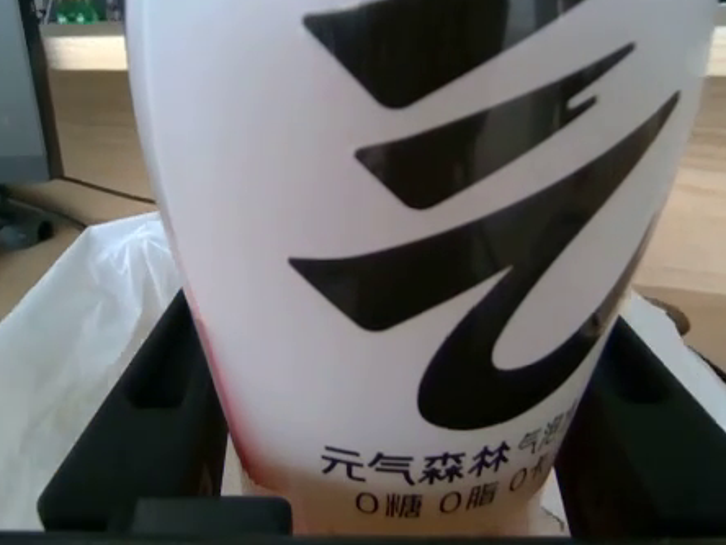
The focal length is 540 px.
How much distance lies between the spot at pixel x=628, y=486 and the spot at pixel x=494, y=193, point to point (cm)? 4.6cm
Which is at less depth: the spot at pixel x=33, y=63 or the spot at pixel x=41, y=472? The spot at pixel x=41, y=472
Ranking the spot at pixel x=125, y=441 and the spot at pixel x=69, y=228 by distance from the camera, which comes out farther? The spot at pixel x=69, y=228
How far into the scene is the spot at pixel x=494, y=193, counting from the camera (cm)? 5.3cm
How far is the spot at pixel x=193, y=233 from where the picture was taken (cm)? 6.0cm
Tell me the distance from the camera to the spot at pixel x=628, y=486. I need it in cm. 7.2cm
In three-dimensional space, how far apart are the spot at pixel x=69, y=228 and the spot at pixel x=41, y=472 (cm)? 37.6cm
